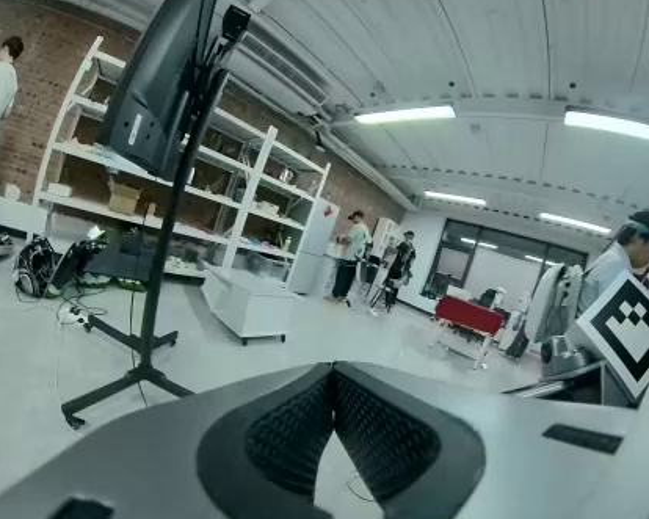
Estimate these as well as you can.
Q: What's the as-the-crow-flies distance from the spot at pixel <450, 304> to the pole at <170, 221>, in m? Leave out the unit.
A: 3.223
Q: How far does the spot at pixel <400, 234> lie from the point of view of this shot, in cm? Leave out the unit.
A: 590.7
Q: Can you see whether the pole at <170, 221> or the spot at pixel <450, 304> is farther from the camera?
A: spot at pixel <450, 304>
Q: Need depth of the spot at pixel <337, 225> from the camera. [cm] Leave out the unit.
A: 461.8
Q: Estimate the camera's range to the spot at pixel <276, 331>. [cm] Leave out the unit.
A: 192.1
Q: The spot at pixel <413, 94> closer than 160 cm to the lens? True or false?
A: false
